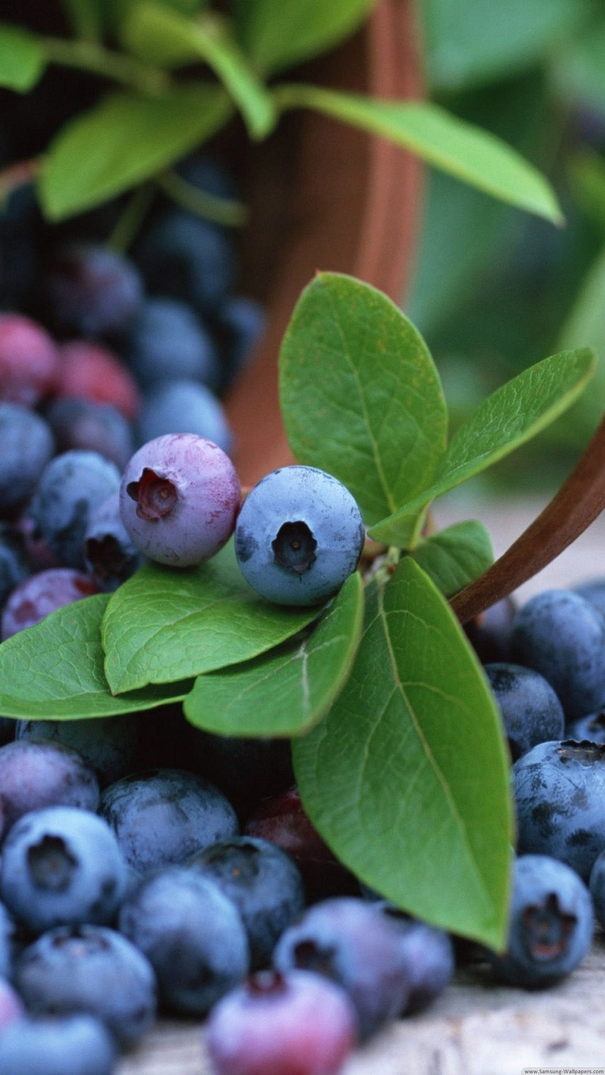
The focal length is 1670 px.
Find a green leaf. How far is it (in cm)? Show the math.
Location: (415, 766)
Endpoints: (403, 560), (445, 928)
Size in the image = √((445 − 403)² + (928 − 560)²) = 370 px
Actual size ≈ 4.0 cm
Distance from the camera = focal length × actual size / size in the image = 1670 × 4.0 / 370 = 18.1 cm
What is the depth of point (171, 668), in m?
0.19
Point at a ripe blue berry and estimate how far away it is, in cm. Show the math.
Location: (187, 938)
Endpoints: (153, 874), (219, 998)
Size in the image = √((219 − 153)² + (998 − 874)²) = 140 px
Actual size ≈ 1.4 cm
Distance from the camera = focal length × actual size / size in the image = 1670 × 1.4 / 140 = 16.7 cm
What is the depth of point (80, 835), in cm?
17.6
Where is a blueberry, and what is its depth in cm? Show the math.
Location: (298, 536)
Endpoints: (287, 603), (311, 467)
Size in the image = √((311 − 287)² + (603 − 467)²) = 138 px
Actual size ≈ 1.6 cm
Distance from the camera = focal length × actual size / size in the image = 1670 × 1.6 / 138 = 19.4 cm
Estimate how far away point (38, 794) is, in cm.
18.8
